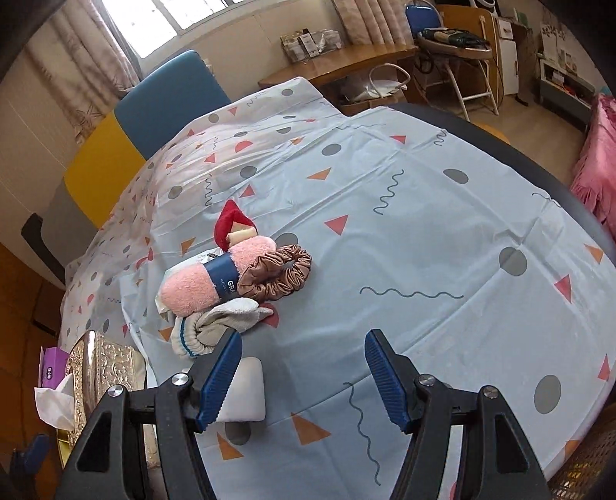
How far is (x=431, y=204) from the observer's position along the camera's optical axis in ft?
0.70

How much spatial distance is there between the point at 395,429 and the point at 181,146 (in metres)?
0.69

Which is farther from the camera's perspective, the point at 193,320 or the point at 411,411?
the point at 193,320

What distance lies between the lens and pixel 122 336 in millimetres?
319

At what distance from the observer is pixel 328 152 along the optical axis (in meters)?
0.32

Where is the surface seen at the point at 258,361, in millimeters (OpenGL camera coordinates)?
(-39, -81, -194)

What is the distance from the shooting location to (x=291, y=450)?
15.1 cm

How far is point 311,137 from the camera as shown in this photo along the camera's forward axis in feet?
1.20

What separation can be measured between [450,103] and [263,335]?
1.70 meters

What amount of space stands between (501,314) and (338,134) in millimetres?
338

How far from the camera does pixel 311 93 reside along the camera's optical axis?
20.29 inches

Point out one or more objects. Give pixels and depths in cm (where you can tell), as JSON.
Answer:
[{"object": "white foam block", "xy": [246, 389], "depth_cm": 17.8}, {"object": "brown satin scrunchie", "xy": [277, 277], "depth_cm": 22.4}, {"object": "patterned light-blue tablecloth", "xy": [404, 215], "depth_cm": 22.2}, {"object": "purple pack", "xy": [52, 365]}, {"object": "pink yarn skein", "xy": [200, 287], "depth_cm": 20.5}, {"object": "red-capped little doll", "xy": [231, 225], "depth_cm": 26.4}]

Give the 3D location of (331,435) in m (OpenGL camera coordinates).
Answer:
(0.022, -0.128, -0.147)

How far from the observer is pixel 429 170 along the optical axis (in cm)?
23.6

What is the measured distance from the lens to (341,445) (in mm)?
140

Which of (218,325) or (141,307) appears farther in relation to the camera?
(141,307)

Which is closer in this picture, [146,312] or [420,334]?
[420,334]

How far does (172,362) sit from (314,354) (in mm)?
188
